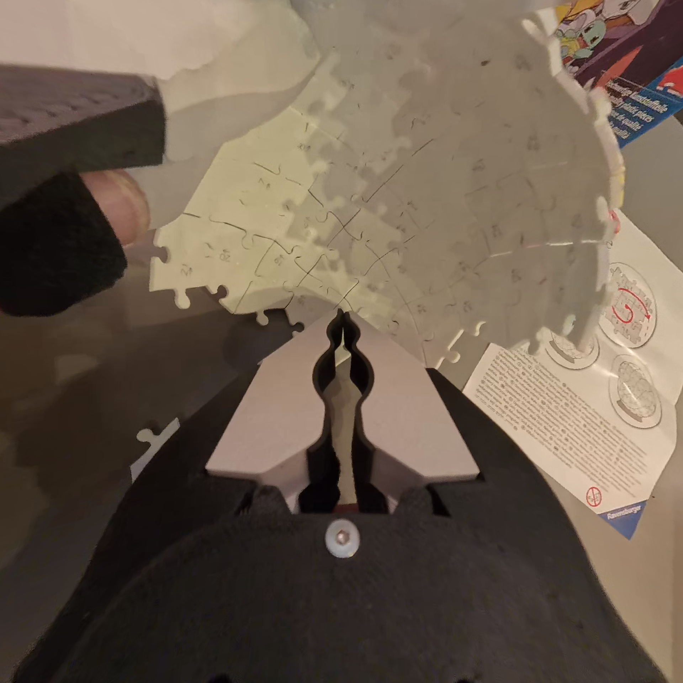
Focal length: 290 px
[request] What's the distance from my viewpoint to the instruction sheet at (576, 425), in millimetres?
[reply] ~182 mm
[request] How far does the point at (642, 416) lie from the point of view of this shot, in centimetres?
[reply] ~19.4 cm
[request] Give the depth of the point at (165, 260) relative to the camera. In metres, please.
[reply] ~0.101 m
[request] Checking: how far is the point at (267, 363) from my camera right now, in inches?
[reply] ~3.8 in
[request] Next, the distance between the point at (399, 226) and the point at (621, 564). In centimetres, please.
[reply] ~24.3 cm
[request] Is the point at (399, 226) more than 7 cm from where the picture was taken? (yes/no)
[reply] yes
